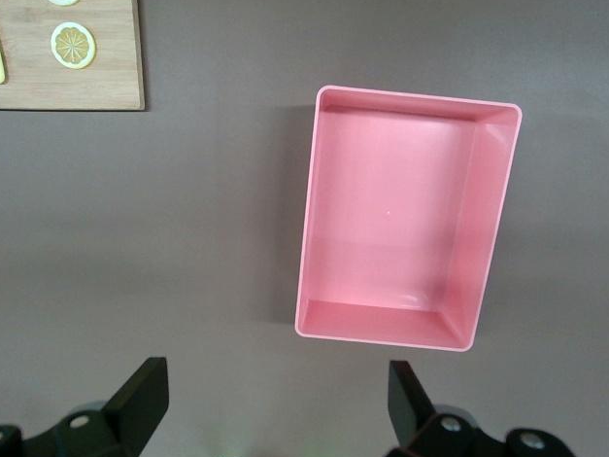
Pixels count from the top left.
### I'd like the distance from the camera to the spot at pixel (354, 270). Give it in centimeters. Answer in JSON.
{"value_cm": 58.9}

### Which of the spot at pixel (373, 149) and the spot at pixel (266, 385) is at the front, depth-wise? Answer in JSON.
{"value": "spot at pixel (373, 149)"}

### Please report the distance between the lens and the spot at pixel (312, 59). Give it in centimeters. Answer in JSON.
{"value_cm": 52.2}

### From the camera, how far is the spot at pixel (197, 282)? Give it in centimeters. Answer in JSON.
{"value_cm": 60.1}

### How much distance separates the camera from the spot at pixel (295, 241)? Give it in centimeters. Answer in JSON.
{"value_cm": 58.1}

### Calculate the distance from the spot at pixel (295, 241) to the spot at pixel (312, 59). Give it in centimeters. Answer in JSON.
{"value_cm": 26.3}

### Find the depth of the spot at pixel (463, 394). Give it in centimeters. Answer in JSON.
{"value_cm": 63.1}

